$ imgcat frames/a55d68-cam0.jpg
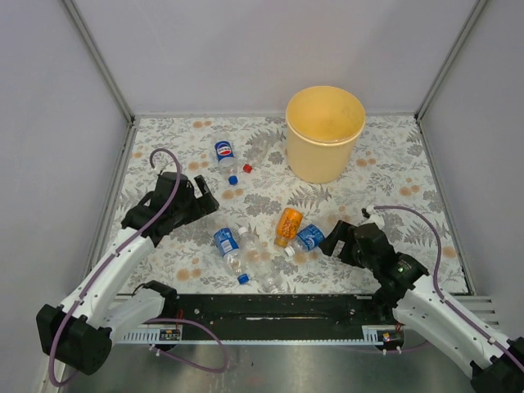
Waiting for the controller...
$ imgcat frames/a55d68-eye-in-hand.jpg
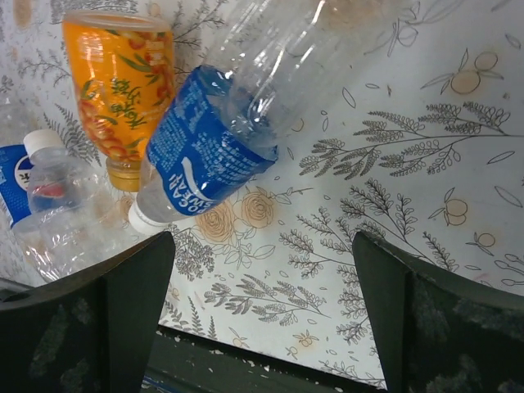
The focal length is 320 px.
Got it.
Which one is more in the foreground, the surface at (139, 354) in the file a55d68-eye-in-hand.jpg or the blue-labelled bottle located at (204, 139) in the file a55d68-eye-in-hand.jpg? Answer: The surface at (139, 354) in the file a55d68-eye-in-hand.jpg
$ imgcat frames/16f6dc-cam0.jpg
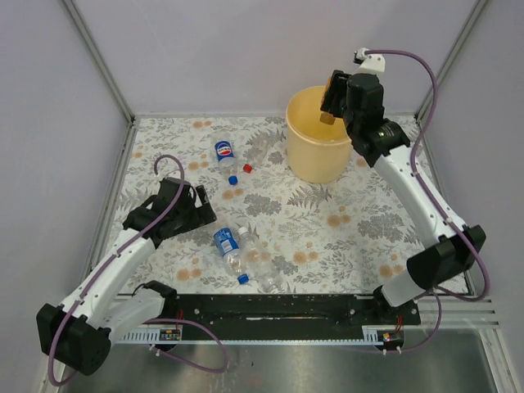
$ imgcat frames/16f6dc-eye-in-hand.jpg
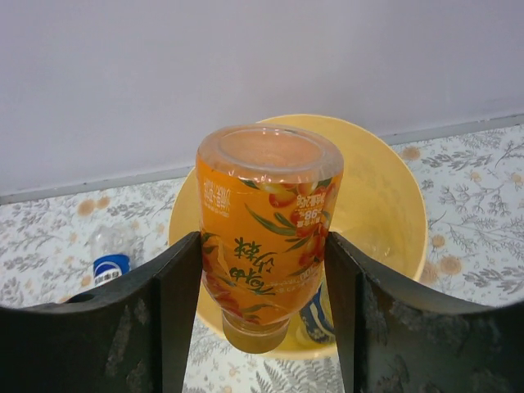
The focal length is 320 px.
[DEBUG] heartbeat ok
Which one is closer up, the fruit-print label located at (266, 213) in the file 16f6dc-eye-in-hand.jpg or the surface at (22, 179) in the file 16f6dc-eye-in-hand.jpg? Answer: The fruit-print label located at (266, 213) in the file 16f6dc-eye-in-hand.jpg
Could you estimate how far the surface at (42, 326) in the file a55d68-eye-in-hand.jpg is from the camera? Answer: About 65 mm
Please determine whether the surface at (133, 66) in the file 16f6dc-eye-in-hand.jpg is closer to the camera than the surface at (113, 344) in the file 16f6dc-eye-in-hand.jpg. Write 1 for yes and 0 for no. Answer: 0
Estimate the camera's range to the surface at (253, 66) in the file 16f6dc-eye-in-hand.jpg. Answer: About 453 mm
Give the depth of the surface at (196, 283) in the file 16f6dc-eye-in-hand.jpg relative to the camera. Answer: About 130 mm
